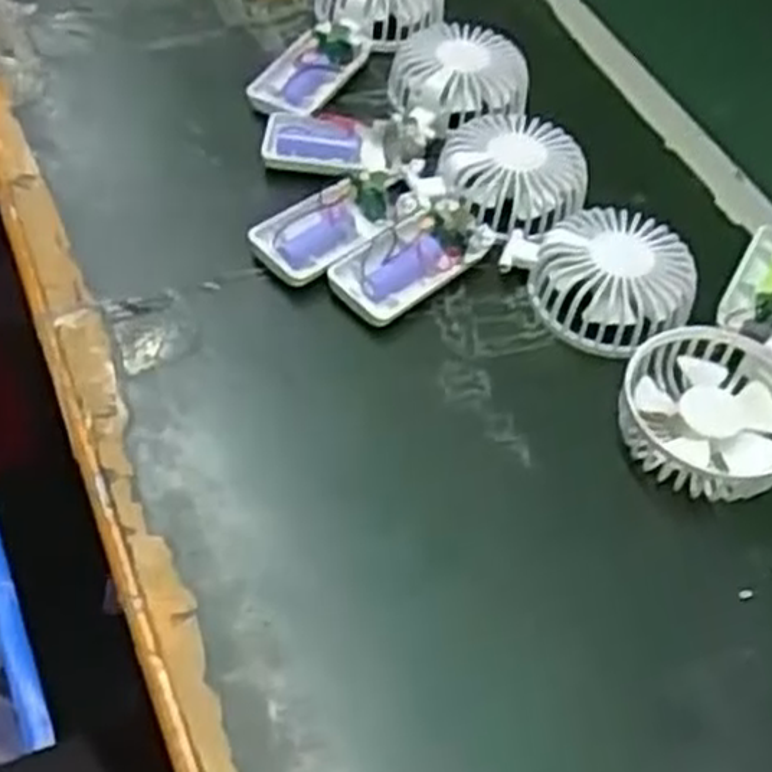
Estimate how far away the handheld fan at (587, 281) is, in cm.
57.7
